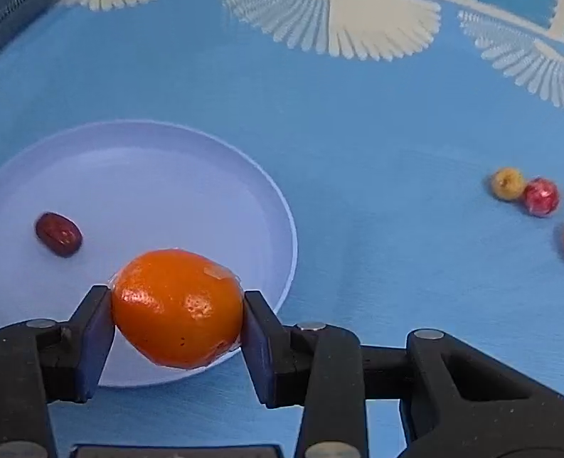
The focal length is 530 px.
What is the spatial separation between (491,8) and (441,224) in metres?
0.356

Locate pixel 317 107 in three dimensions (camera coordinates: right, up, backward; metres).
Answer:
(0.032, 0.102, -0.443)

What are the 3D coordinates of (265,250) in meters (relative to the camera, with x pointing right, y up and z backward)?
(-0.010, -0.013, -0.323)

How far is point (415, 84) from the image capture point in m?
0.485

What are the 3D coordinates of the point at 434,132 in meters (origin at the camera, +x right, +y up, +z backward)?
(0.133, 0.079, -0.442)

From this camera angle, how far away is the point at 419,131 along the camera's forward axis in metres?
0.440

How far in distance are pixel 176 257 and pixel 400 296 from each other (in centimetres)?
22.2

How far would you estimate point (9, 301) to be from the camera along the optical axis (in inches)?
10.79

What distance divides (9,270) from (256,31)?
34.5 cm

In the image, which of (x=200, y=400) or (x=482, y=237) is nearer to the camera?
(x=200, y=400)

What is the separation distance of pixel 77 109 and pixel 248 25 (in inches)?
8.25

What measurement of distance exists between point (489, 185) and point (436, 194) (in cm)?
5.4

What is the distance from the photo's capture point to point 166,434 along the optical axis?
250 millimetres

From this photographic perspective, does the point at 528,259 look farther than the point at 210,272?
Yes

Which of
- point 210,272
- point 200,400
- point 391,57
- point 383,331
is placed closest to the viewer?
point 210,272

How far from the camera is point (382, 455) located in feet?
0.802

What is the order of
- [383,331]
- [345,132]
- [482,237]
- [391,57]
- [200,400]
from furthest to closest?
[391,57] > [345,132] > [482,237] > [383,331] > [200,400]

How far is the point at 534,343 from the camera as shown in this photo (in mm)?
318

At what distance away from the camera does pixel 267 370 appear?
10.3 centimetres

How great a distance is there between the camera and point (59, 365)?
89mm

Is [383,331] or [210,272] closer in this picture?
[210,272]

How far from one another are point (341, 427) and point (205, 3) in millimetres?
542

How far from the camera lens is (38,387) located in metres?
0.072
